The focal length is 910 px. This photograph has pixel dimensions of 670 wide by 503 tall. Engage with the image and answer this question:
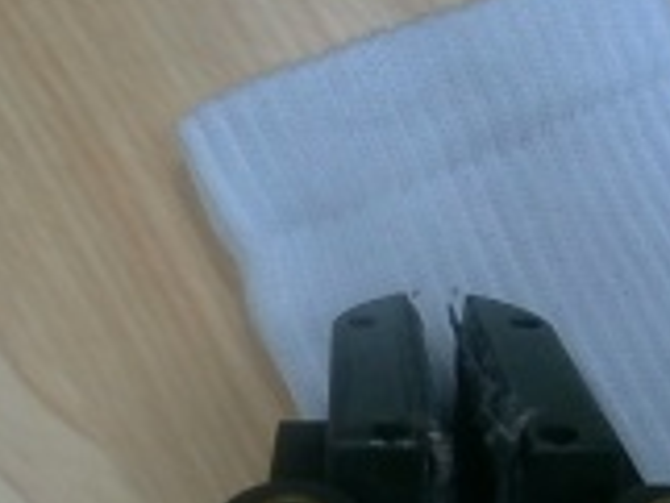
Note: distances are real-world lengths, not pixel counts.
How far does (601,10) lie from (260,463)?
71 mm

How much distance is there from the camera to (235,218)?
108 mm

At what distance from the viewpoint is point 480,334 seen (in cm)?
9.1

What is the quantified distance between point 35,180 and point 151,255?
0.019 m

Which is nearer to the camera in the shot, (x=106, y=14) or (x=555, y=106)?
(x=555, y=106)

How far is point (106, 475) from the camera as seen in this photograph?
0.110m

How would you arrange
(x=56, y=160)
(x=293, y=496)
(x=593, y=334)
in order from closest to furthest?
1. (x=293, y=496)
2. (x=593, y=334)
3. (x=56, y=160)

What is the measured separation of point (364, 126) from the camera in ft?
0.351

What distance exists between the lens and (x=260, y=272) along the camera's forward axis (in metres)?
0.109

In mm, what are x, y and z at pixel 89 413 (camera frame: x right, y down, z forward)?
(-31, 20, 113)

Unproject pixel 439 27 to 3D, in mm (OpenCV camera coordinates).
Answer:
(13, -27, 114)

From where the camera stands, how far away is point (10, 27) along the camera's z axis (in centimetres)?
13.2

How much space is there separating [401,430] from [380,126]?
0.140 feet

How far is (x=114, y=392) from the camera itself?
0.114 metres

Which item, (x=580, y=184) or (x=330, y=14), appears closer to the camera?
(x=580, y=184)

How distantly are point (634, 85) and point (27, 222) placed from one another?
3.14 inches

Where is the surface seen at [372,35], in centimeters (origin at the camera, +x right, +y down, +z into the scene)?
(0.5, -2.8, 12.2)

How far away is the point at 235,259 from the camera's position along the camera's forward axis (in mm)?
114

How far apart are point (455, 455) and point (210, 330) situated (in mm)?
40

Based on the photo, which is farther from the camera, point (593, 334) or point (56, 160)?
point (56, 160)

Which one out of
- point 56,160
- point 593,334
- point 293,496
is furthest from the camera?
point 56,160

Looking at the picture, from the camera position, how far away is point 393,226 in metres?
0.104
